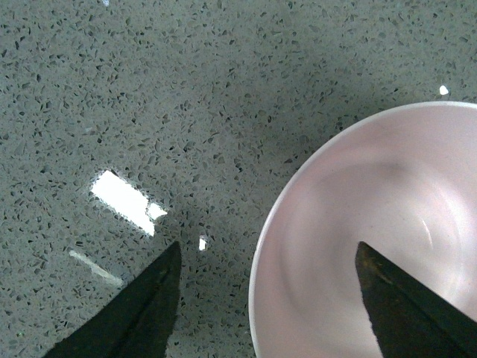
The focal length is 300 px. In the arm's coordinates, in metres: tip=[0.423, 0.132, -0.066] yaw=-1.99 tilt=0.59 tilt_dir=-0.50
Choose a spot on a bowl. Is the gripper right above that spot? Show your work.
Bowl: at (391, 184)
Spot straight below the gripper: (262, 249)
Offset right in the picture ≈ 0.062 m
Offset up in the picture ≈ 0.025 m
Picture right, in the arm's axes = (cos(yaw), sin(yaw)) = (cos(-1.99), sin(-1.99)) = (-0.407, -0.913)
Picture up, in the arm's axes = (-sin(yaw), cos(yaw)) = (0.913, -0.407)
Move = offset right * picture right + offset up * picture up = 0.062 * (-0.407, -0.913) + 0.025 * (0.913, -0.407) = (-0.002, -0.067) m
Goal = tip + move = (0.423, 0.132) + (-0.002, -0.067) = (0.421, 0.065) m
Distance to move = sqrt((-0.002)^2 + (-0.067)^2) = 0.067 m
Lined up (within 0.02 m)? 0.067 >= 0.02, so no
